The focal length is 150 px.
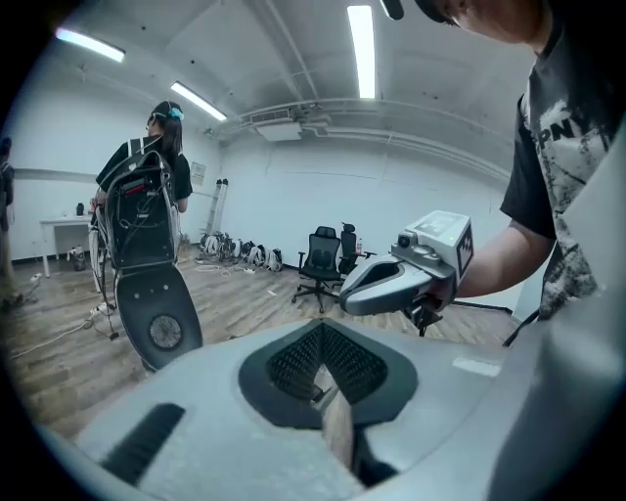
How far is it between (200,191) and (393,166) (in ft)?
15.765

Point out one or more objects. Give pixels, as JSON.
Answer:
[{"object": "person", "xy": [183, 178]}]

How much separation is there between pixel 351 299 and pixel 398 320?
2137mm

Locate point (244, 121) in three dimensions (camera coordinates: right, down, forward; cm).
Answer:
(-170.6, -288.9, 257.4)

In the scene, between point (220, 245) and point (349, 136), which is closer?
point (349, 136)

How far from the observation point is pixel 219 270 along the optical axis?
2.389 meters

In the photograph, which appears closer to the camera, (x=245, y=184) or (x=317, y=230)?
(x=317, y=230)

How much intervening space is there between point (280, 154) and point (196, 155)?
232.7 cm

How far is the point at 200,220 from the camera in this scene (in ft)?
11.677

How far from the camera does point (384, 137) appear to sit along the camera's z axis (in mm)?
2099

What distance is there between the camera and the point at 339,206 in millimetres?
2840

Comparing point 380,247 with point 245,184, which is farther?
point 245,184

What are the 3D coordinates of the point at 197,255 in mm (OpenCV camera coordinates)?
(-2735, 183, 2796)

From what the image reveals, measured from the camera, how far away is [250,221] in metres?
3.421

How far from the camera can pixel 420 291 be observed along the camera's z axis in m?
0.147

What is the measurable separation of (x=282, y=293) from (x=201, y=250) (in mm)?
2670

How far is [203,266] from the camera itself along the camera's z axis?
2.352 m

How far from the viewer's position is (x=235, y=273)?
2432 mm
